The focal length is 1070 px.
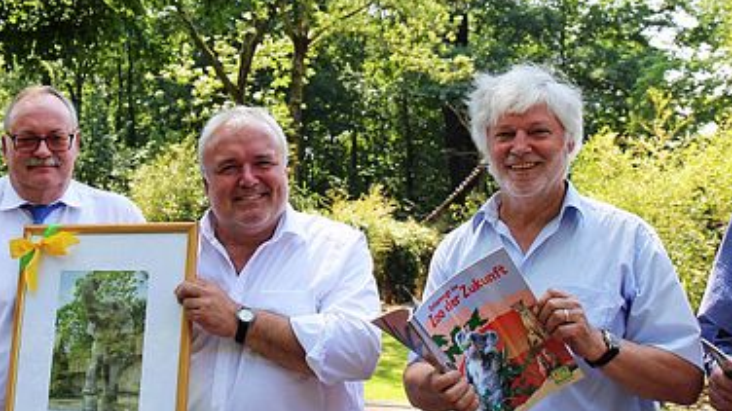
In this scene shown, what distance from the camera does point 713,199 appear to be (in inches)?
378

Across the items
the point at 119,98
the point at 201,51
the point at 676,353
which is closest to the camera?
the point at 676,353

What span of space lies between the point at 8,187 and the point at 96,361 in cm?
74

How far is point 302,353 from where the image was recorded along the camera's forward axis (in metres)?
2.59

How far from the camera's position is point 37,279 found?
9.31 feet

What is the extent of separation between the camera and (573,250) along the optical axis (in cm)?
268

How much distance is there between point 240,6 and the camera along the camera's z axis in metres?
9.98

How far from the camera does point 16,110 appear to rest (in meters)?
3.07

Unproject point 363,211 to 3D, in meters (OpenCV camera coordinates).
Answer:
(-0.06, 0.10, 18.34)

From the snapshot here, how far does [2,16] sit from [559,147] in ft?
27.4

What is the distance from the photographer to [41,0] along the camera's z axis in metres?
9.79

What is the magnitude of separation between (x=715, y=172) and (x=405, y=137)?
1018 inches

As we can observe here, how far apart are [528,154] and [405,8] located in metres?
18.1

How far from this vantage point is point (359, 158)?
36758 millimetres

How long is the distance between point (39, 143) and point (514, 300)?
58.5 inches

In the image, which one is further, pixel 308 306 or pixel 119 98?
pixel 119 98

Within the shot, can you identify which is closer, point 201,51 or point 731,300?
point 731,300

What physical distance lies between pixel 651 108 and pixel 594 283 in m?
25.2

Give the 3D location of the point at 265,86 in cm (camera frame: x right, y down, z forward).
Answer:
(-298, -352, 3142)

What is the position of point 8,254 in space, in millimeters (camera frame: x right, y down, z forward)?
(-1024, 140, 3015)

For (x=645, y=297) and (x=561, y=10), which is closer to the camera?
(x=645, y=297)

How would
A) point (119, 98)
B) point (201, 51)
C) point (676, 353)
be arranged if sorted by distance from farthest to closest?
1. point (119, 98)
2. point (201, 51)
3. point (676, 353)

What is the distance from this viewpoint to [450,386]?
2.51m
